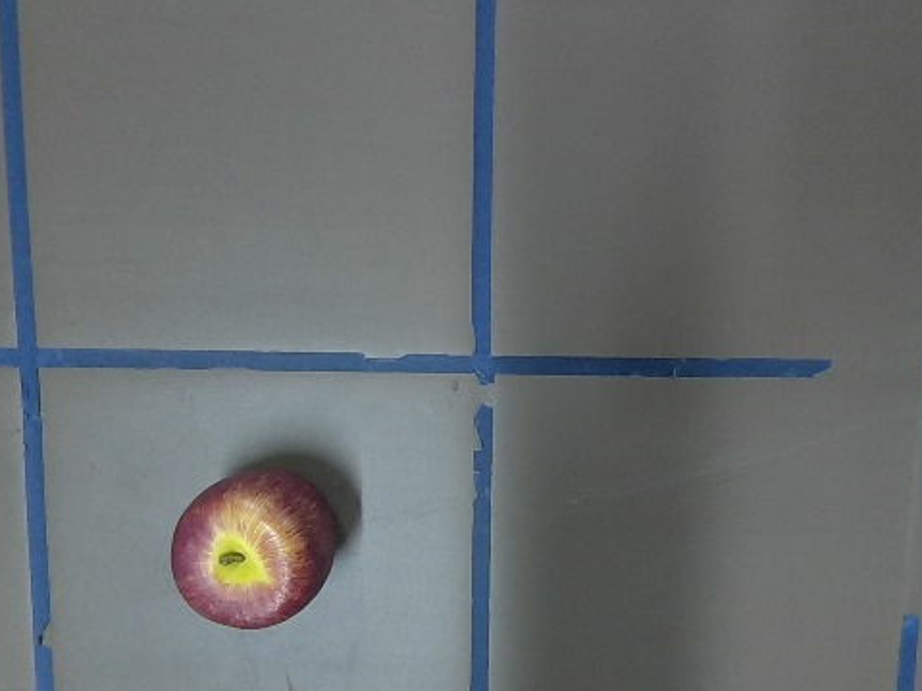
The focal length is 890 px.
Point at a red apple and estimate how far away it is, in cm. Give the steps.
Location: (255, 543)
Edge pixels: (172, 548), (333, 548)
Span in pixels = 333 - 172 = 161 px
True span ≈ 7.6 cm
Distance = focal length · true span / span in pixels = 890 · 7.6 / 161 = 42.0 cm
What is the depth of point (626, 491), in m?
0.48
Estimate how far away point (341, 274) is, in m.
0.47
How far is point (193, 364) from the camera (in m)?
0.47
